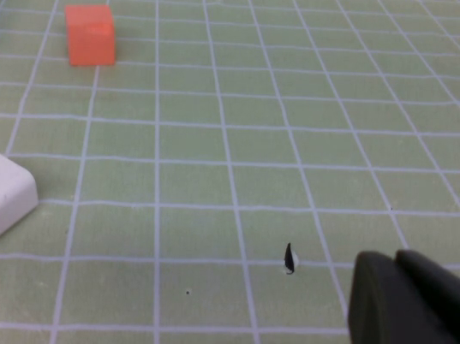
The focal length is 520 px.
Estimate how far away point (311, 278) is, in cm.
28.7
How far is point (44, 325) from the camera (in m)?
0.25
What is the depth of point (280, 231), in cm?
31.1
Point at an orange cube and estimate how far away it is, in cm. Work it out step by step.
Location: (89, 22)
Edges: (89, 5), (91, 65)
Span in the image = sqrt((91 - 89)^2 + (65 - 5)^2) = 60 px
True span: about 4.9 cm
Depth = focal length * true span / span in the image = 520 * 4.9 / 60 = 42.5 cm
